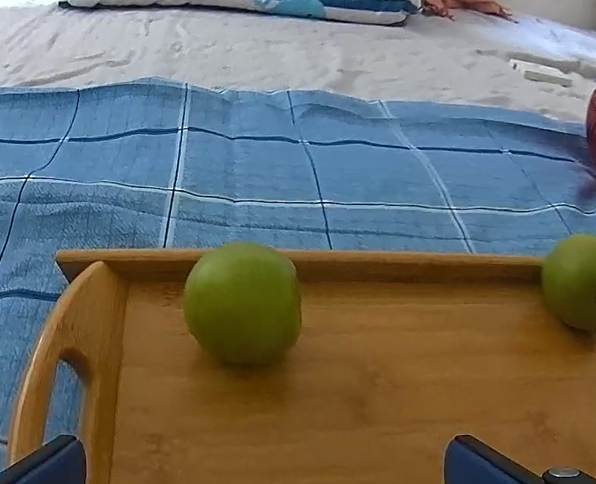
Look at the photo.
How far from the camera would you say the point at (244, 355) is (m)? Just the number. 0.255
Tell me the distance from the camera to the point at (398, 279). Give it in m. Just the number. 0.337
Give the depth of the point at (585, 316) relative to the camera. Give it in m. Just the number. 0.307
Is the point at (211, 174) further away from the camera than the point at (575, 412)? yes
